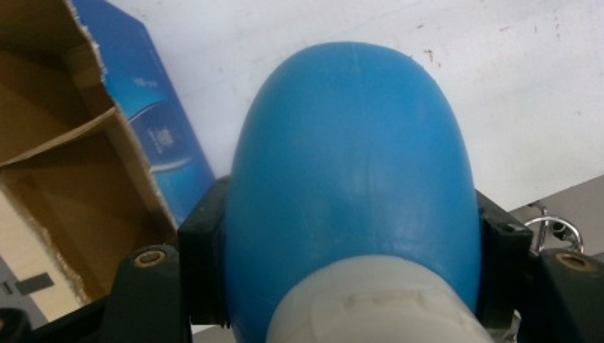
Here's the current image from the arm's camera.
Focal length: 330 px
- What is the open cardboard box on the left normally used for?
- Holding or packaging items
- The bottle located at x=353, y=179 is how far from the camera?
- 7 centimeters
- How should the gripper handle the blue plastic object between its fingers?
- Hold it firmly by its sides without squeezing so hard that it dents or slips.
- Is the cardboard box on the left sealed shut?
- No, it is open and you can see inside it.
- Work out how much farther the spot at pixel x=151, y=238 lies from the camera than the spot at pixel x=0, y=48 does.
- 11 centimeters
